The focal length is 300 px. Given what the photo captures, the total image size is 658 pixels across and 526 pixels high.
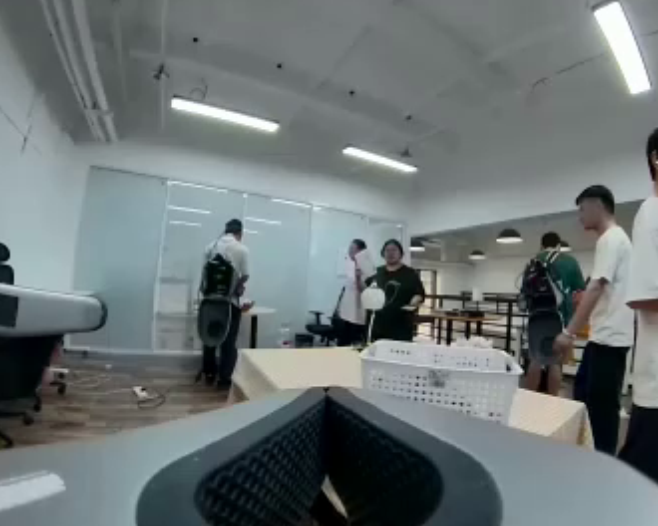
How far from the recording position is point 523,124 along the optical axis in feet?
11.698

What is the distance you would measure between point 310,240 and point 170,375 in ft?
8.721

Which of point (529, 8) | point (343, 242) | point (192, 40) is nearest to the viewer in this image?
point (529, 8)

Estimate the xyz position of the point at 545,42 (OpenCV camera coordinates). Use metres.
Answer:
(2.305, -2.264, 2.255)

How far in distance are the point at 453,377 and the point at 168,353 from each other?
148.26 inches

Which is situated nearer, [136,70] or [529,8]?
[529,8]

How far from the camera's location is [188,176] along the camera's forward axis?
3.649 meters

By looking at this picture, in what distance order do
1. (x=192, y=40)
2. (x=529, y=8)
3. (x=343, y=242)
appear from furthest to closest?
(x=343, y=242)
(x=192, y=40)
(x=529, y=8)

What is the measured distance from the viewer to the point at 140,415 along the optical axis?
1877mm

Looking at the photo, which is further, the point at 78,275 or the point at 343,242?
the point at 343,242

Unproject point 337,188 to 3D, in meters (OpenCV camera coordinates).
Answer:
(0.147, -1.220, 4.794)

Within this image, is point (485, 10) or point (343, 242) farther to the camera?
point (343, 242)

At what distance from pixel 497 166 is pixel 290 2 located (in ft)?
11.610

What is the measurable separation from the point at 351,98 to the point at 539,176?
2.778m

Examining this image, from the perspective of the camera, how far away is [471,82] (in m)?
3.154

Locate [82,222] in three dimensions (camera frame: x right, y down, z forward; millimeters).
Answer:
(-2958, -426, 2998)

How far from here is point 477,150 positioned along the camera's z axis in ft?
14.019

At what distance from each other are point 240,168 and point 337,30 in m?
2.236

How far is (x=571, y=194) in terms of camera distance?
10.070ft

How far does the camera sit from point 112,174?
10.398ft

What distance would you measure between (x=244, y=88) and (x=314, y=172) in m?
1.666

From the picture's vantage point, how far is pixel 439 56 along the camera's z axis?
2.801 meters

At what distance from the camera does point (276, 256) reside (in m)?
4.272
